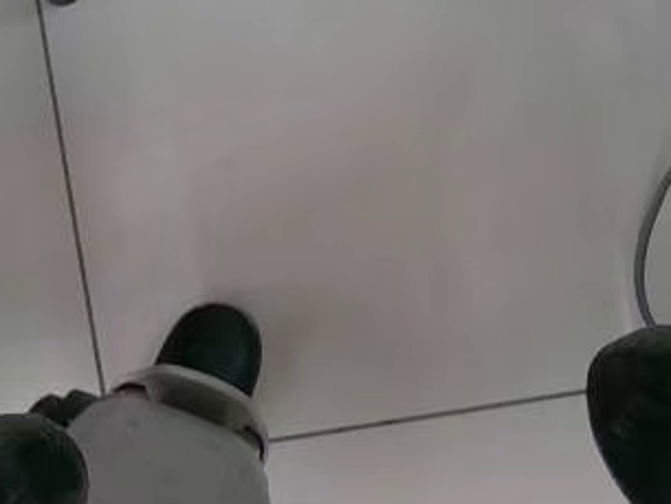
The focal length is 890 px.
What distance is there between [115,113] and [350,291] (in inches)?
7.97

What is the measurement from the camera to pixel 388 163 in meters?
0.622

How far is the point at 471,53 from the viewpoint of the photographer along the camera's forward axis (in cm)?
63.0

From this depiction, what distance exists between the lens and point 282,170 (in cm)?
61.8

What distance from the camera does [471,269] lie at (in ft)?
2.055

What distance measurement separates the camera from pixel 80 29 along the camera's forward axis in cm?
61.5

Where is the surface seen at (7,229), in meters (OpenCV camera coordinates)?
(-0.226, -0.015, 0.601)

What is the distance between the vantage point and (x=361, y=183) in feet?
2.037

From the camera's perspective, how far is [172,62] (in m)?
0.617

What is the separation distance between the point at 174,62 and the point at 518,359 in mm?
312

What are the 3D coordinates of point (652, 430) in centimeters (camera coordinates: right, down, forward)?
(3.2, 1.8, 9.2)

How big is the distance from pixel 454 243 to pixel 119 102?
9.78 inches

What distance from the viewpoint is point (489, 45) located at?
2.072 ft

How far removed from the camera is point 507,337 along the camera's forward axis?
62.6cm

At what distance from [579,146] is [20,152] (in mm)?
381

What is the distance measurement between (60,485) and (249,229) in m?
0.530

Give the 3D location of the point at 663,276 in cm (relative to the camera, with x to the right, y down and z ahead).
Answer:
(22.2, 1.8, 63.1)

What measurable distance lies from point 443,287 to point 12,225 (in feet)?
0.984
